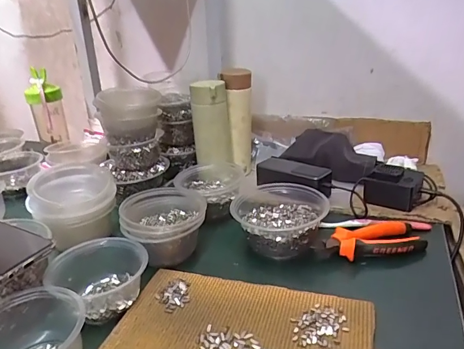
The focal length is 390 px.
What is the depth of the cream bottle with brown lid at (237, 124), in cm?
76.8
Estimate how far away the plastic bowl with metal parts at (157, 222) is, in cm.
55.4
